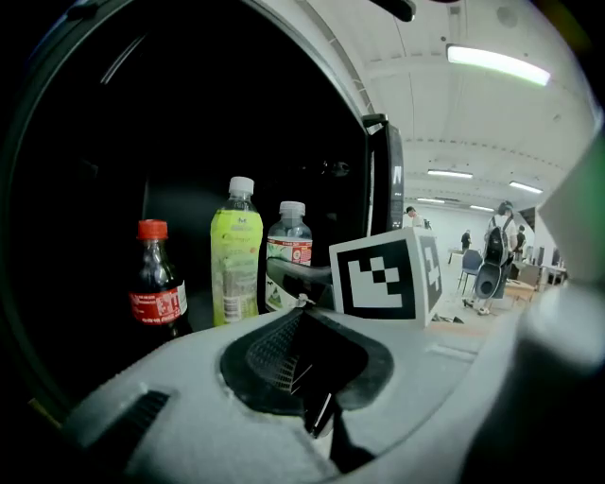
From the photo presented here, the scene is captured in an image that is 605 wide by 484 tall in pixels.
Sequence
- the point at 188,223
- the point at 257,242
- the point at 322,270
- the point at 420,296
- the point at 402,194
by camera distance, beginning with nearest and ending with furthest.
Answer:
the point at 420,296 → the point at 322,270 → the point at 257,242 → the point at 402,194 → the point at 188,223

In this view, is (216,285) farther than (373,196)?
No

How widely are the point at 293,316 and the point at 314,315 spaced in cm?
1.5

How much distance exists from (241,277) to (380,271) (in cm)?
15.9

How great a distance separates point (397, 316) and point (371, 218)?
20.2 centimetres

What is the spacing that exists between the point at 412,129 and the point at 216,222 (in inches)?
138.86

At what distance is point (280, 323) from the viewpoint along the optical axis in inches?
3.19

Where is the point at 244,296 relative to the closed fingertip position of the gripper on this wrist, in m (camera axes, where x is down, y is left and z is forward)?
(0.022, 0.087, 0.067)

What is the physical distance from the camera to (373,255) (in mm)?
91

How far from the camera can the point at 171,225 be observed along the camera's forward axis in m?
0.244

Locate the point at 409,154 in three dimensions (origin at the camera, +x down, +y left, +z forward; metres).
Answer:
(-2.115, -2.621, 2.725)

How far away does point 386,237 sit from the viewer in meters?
0.087

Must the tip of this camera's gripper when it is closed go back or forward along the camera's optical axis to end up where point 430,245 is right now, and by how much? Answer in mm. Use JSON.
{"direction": "back", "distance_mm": 27}

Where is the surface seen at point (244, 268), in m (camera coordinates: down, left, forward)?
(0.037, 0.075, 0.173)

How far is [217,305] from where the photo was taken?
6.82 inches

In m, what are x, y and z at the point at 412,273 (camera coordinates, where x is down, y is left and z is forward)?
(0.021, -0.067, 0.074)

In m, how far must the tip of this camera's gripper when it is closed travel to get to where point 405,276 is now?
0.071

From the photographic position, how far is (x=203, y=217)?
29.3 cm

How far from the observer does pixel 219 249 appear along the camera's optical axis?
0.163 meters

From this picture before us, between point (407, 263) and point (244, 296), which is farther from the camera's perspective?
point (244, 296)

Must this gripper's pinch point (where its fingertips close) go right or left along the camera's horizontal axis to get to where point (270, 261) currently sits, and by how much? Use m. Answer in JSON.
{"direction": "left", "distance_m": 0.050}

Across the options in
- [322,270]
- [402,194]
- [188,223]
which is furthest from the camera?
[188,223]

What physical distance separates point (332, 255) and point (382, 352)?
74 mm

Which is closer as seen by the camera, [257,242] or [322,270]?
[322,270]

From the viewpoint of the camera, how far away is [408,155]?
2.782 m

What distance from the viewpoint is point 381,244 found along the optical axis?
88 mm

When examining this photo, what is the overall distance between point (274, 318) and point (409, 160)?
4.623 m
